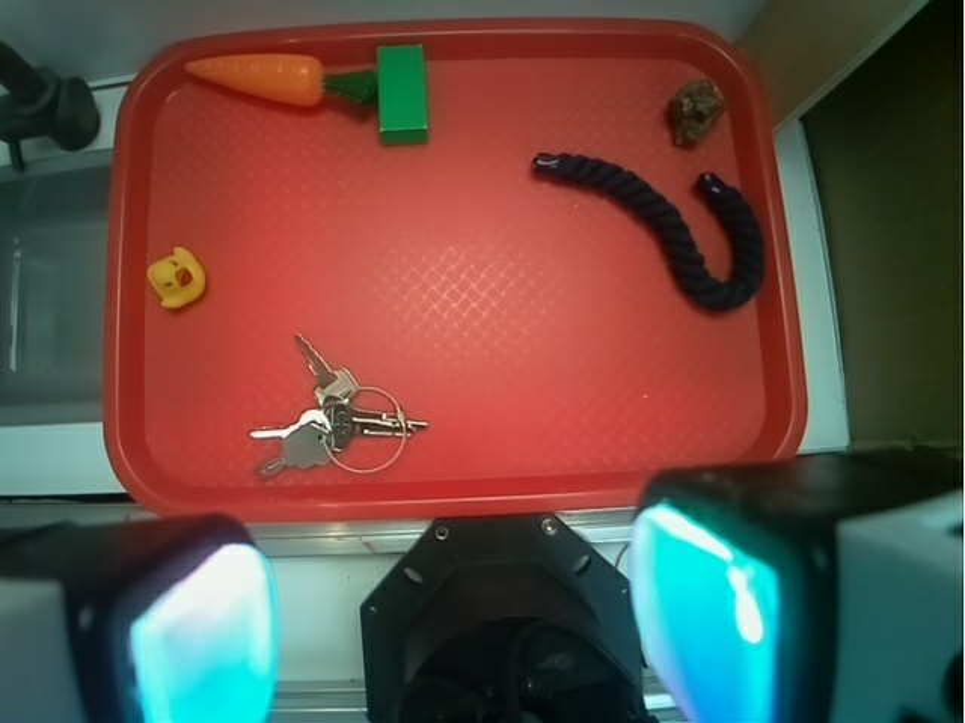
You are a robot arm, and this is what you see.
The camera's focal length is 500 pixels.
[request] How far do you reckon the red tray at (453,488) is from the duck at (177,279)? (in inches)
[reply] 7.8
[request] Grasp planning: width of the duck at (177,279)? (in inches)
[reply] 1.2
[request] In this picture, how far from the camera is the red tray at (453,488)? (in inches)
[reply] 10.9
[request] Compute the depth of the duck at (177,279) in camera coordinates. (in inches)
[reply] 11.0
